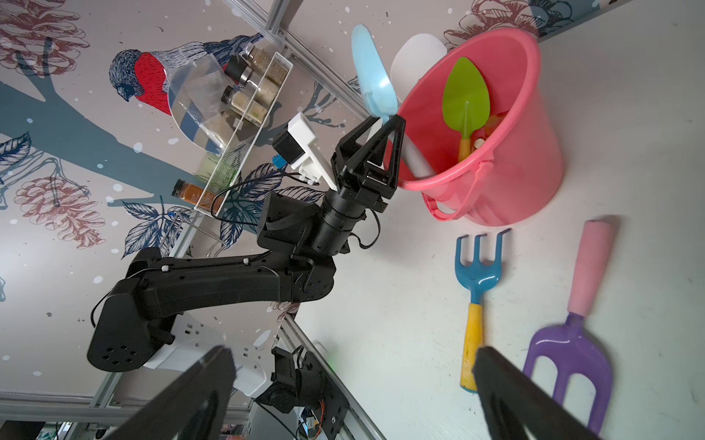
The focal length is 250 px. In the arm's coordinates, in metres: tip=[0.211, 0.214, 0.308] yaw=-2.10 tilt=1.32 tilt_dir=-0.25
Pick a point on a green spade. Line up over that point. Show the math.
Green spade: at (467, 96)
Going straight down, the gripper lands at: (579, 419)
Offset right in the image ~ 0.069 m, after correcting for the viewing angle (in raw pixels, the point is left of the landing spot)
Offset up in the image ~ 0.358 m
Image right, in the arm's axes = (cos(yaw), sin(yaw)) = (cos(-2.10), sin(-2.10)) = (-0.505, -0.863)
Image up, in the arm's axes = (-sin(yaw), cos(yaw)) = (0.863, -0.505)
Move = offset right * image right + offset up * image up = 0.069 * (-0.505, -0.863) + 0.358 * (0.863, -0.505) = (0.274, -0.240) m
Target = tip + move = (0.211, 0.214) + (0.274, -0.240) = (0.485, -0.026) m
Distance to move = sqrt(0.274**2 + (-0.240)**2) = 0.364 m
Already lined up (within 0.02 m)? 0.364 >= 0.02, so no
